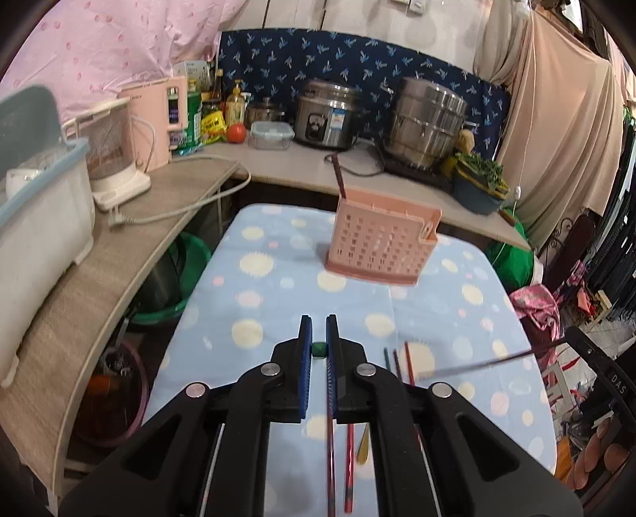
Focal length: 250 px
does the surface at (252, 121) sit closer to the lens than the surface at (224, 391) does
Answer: No.
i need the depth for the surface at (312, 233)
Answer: About 527 mm.
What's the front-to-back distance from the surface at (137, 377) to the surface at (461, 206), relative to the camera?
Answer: About 363 mm.
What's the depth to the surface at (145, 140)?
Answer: About 445 mm.
